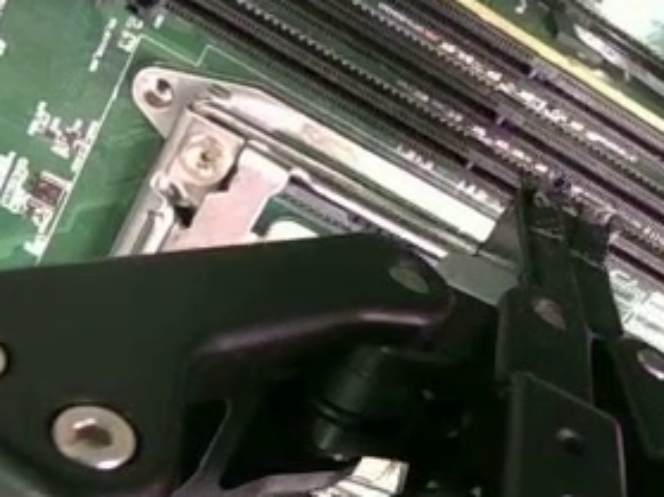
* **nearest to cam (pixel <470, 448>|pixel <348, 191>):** pixel <470, 448>
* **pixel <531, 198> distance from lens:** 0.16 m
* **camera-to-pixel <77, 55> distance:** 0.18 m
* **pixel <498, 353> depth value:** 0.11 m
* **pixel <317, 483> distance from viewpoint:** 0.11 m
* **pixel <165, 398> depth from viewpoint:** 0.08 m
